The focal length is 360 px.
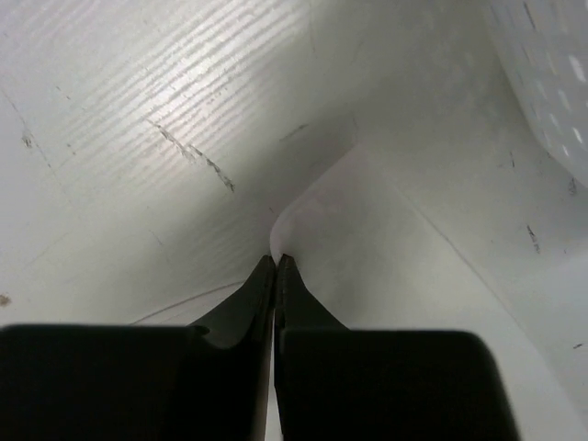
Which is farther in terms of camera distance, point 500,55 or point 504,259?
point 504,259

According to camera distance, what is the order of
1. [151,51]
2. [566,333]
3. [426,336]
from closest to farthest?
[426,336]
[151,51]
[566,333]

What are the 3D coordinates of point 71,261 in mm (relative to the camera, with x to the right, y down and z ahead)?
(-91, 14, 145)

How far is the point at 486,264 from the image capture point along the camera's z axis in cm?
15.4

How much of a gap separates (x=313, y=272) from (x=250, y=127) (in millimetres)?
65

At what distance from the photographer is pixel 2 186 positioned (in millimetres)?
132

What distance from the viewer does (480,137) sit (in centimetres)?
13.3

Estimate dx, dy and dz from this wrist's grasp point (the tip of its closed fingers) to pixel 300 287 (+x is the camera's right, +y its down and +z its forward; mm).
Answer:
(8, 2, -41)

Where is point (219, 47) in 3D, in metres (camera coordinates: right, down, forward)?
(-0.025, -0.059, 0.118)

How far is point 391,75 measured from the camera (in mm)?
124

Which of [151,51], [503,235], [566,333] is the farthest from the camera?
[566,333]

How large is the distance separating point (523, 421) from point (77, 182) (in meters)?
0.24

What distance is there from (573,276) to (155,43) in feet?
0.63

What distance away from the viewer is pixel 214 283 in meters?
0.15

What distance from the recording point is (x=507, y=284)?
15.8 cm

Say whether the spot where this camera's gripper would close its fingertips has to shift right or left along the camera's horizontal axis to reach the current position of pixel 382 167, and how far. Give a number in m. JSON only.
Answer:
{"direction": "right", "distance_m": 0.040}

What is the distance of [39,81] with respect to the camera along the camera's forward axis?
0.391 ft

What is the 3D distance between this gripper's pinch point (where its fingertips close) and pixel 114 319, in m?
0.08

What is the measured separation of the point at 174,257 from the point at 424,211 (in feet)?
0.34

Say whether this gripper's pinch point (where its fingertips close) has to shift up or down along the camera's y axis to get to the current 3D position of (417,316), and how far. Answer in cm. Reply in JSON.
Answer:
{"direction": "down", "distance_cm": 2.5}

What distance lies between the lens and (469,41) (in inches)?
4.75

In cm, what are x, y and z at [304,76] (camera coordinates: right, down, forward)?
(0.3, -5.1, 12.3)

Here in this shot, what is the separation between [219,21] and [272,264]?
84mm

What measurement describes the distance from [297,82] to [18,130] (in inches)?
3.90

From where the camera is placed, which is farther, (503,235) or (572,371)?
(572,371)

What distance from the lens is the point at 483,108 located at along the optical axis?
129 millimetres
